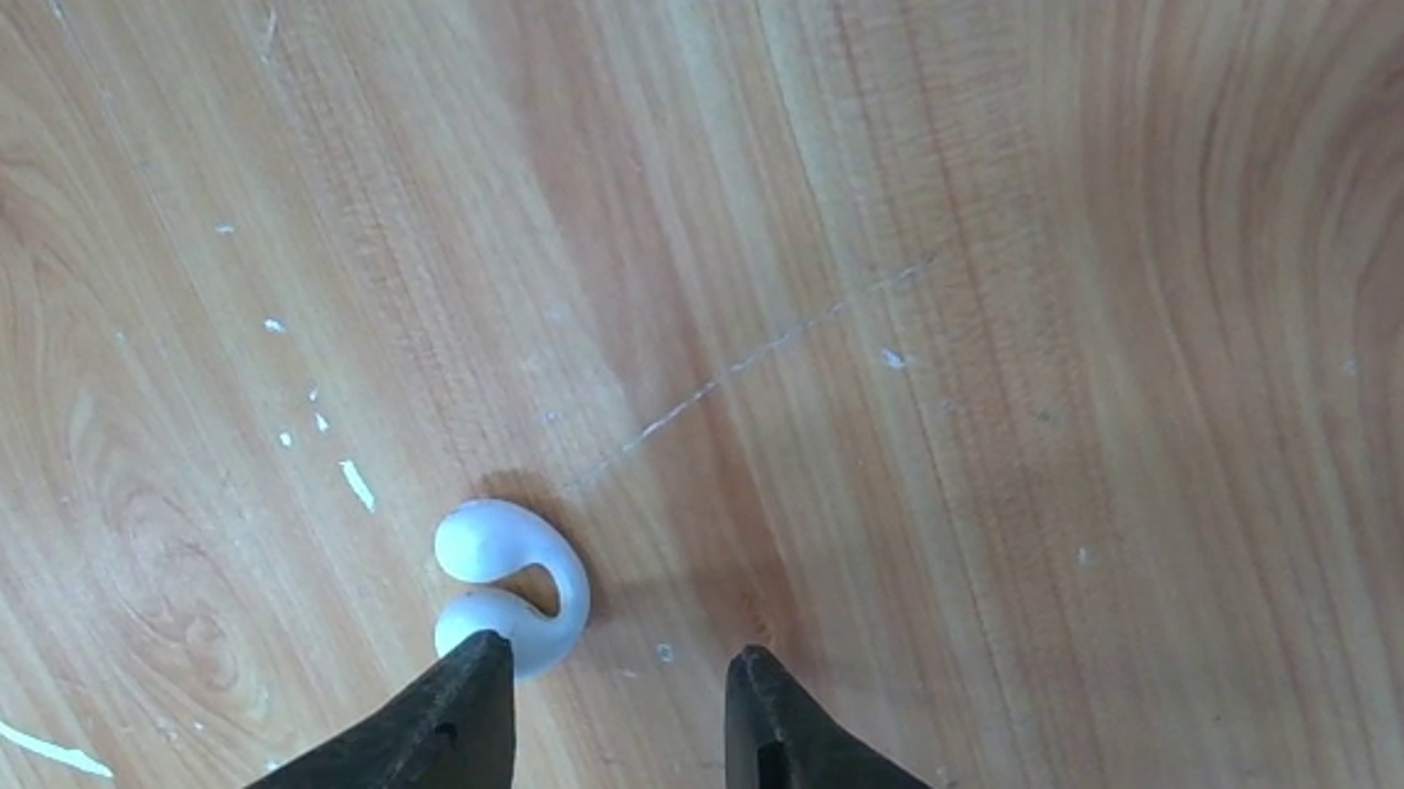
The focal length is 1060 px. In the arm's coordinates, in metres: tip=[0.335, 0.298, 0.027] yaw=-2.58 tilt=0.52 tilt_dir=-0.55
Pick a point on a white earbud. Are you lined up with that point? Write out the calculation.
White earbud: pixel (497, 537)
Going straight down, the gripper lands at: (638, 620)
Offset right in the image ≈ -0.020 m
Offset up in the image ≈ 0.013 m
Image right, in the arm's axes = (cos(yaw), sin(yaw)) = (cos(-2.58), sin(-2.58)) = (-0.846, -0.533)
Image up, in the arm's axes = (-sin(yaw), cos(yaw)) = (0.533, -0.846)
Move = offset right * image right + offset up * image up = -0.020 * (-0.846, -0.533) + 0.013 * (0.533, -0.846) = (0.024, 0.000) m
Goal = tip + move = (0.335, 0.298) + (0.024, 0.000) = (0.359, 0.298) m
Length of the move = sqrt(0.024^2 + 0.000^2) = 0.024 m
Lined up (within 0.02 m)? 0.024 >= 0.02, so no
